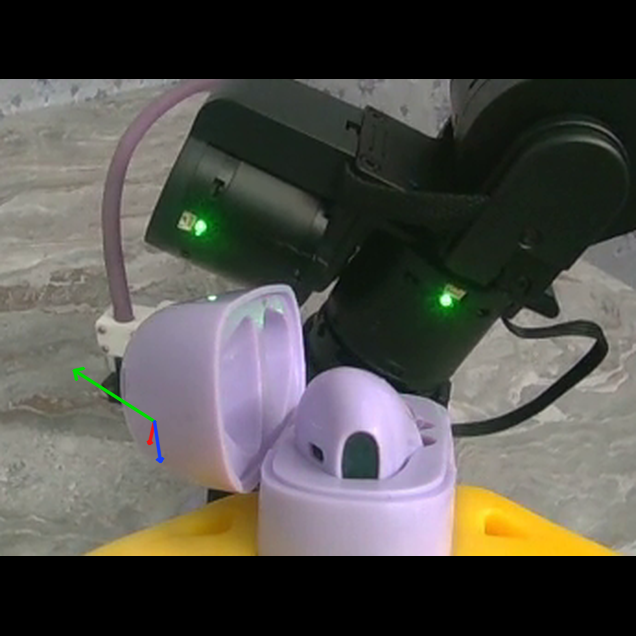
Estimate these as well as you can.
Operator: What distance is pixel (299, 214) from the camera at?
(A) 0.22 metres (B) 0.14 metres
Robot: A
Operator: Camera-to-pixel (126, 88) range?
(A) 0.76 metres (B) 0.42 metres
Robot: A
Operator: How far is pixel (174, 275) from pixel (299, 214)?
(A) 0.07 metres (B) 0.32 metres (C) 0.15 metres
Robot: B
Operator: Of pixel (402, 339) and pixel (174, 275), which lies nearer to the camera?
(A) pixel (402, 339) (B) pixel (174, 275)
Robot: A
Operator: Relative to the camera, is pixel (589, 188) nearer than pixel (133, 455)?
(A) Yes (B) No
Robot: A
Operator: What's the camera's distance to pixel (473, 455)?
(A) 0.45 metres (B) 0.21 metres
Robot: A
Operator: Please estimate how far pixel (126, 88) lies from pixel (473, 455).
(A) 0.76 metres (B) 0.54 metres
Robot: B
